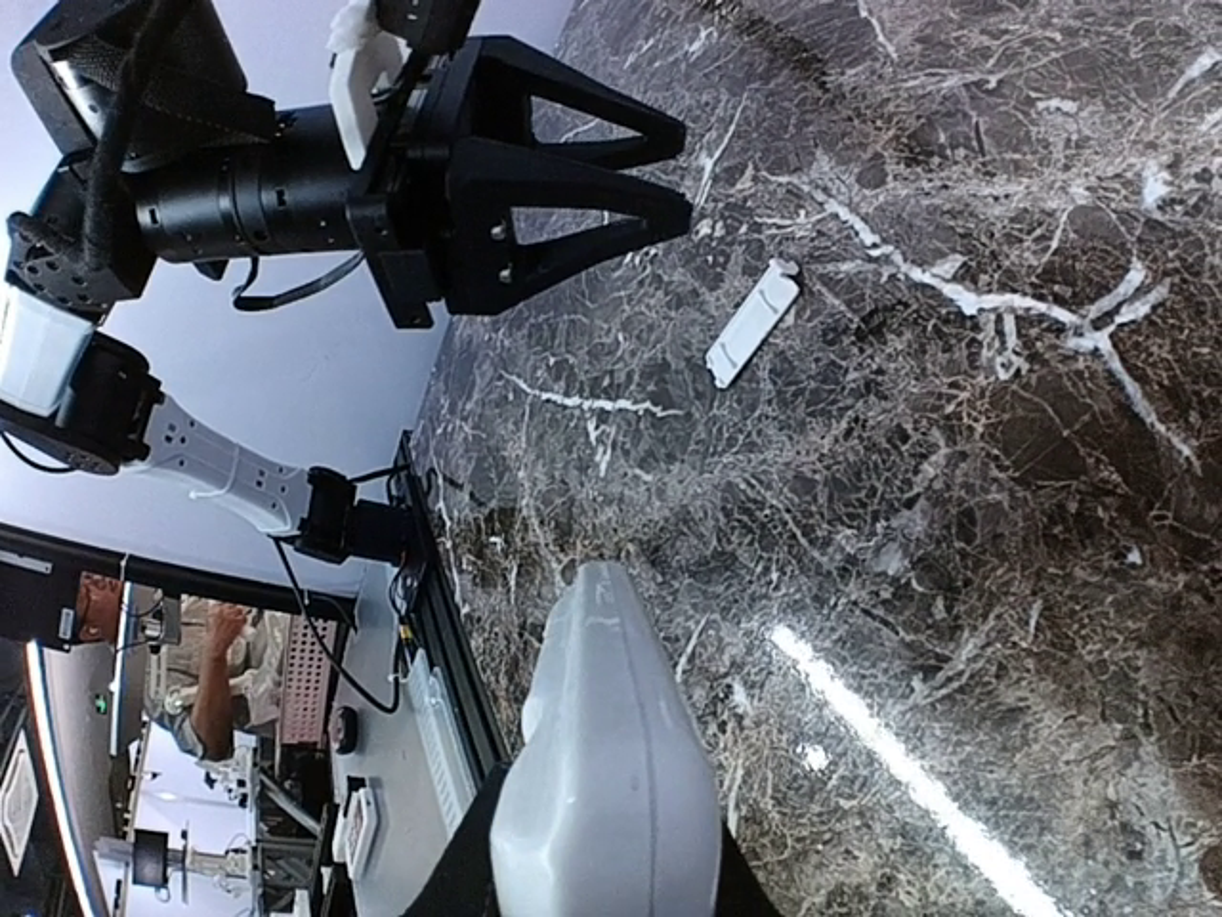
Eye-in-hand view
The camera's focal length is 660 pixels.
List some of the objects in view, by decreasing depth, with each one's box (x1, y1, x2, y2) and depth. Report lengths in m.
white plastic object: [344, 787, 378, 879], 0.635 m
white plastic object: [706, 260, 800, 390], 0.258 m
white plastic object: [328, 0, 409, 170], 0.155 m
white plastic object: [491, 564, 722, 917], 0.065 m

